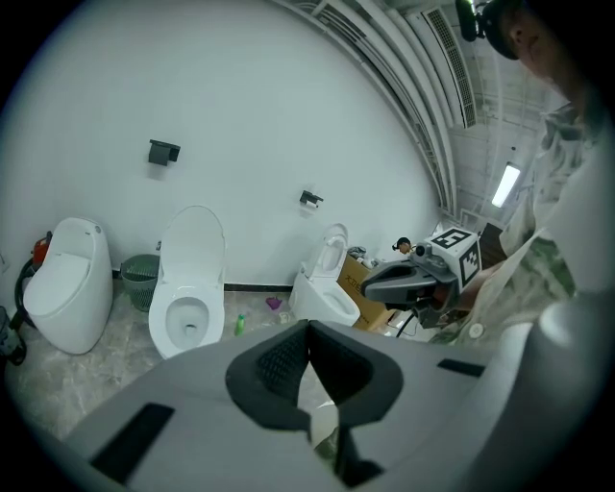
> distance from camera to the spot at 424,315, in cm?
18.7 centimetres
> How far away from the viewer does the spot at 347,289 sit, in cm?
170.1 centimetres
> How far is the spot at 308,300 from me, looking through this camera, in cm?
123.1 centimetres
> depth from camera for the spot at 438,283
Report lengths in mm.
161 millimetres
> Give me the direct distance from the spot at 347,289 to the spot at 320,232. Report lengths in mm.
788 millimetres
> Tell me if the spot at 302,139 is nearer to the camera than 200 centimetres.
yep
